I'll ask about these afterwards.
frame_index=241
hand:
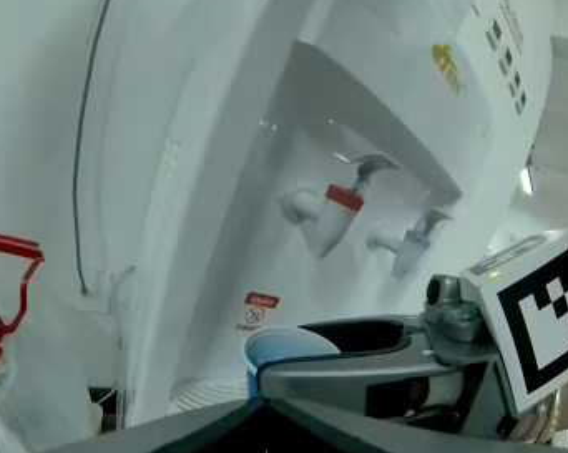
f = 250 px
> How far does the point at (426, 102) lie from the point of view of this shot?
It's about 7.1 inches away.
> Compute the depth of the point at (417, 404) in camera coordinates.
The depth is 3.9 inches.
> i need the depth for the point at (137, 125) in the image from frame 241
It's roughly 12.6 inches from the lens.
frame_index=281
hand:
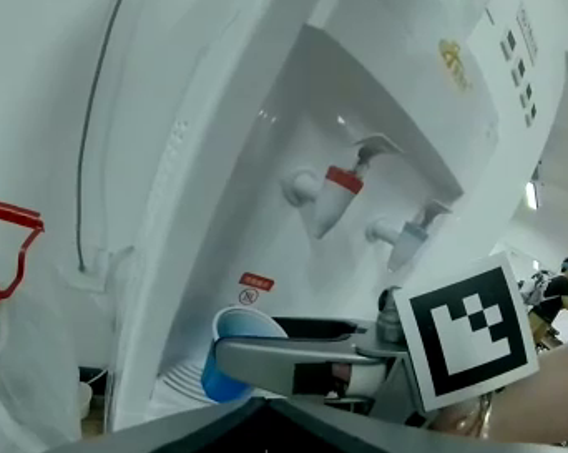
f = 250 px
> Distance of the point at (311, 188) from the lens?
7.9 inches from the camera.
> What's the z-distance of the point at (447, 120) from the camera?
Estimated at 7.9 inches.
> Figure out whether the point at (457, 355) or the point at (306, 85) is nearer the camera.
The point at (457, 355) is closest.
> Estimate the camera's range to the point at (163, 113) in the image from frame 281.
Approximately 13.4 inches.
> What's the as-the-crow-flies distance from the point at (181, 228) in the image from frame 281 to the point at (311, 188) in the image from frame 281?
I get 4.1 inches.
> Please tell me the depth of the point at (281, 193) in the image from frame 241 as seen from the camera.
The camera is 7.5 inches from the point at (281, 193) in the image from frame 241.
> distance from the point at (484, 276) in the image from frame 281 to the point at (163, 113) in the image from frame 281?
Best guess: 16.0 inches.
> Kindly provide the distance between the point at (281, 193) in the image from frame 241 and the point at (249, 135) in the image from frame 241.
It comes to 2.5 inches.
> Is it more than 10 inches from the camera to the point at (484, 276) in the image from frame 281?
No
